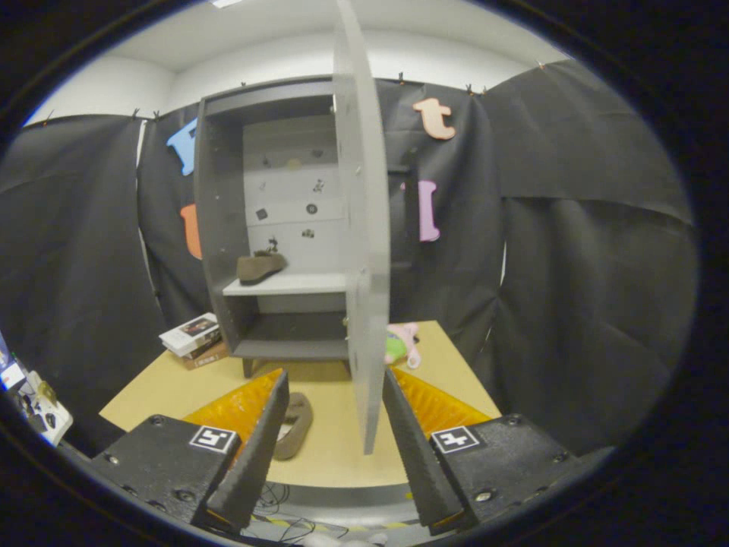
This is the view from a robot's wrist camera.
**Question:** Do you see a grey shoe cabinet anywhere?
**Answer:** Yes

**Question:** Find a brown shoe and give the pixel.
**Answer:** (259,266)

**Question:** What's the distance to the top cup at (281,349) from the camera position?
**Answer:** I can't tell, because I don't see any top cup.

**Question:** How far is pixel (289,184) located from the table at (327,449)?
**Answer:** 0.84 m

